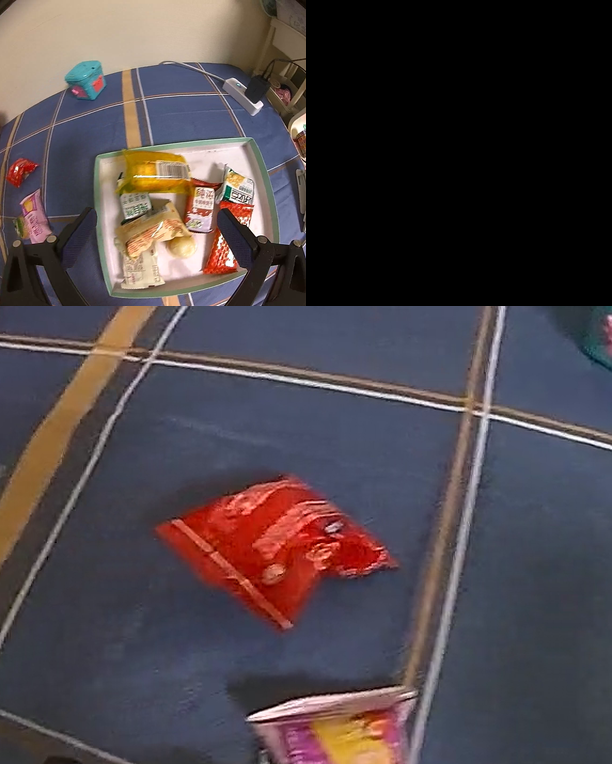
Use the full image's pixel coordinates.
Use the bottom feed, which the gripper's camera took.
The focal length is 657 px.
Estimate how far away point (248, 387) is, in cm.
34.8
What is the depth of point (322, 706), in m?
0.243
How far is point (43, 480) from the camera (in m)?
0.315
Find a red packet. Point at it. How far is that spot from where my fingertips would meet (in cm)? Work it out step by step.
Where the fingertips would meet: pixel (367, 745), depth ≈ 13.1 cm
Red packet: pixel (278, 543), depth ≈ 25.6 cm
Forward = object depth - fingertip depth = 25.6 - 13.1 = 12.5 cm
Right of the fingertips ≈ -3.5 cm
Down from the fingertips ≈ -4.7 cm
Total distance = √(forward² + right² + down²) = √(12.5² + (-3.5)² + (-4.7)²) = 13.8 cm
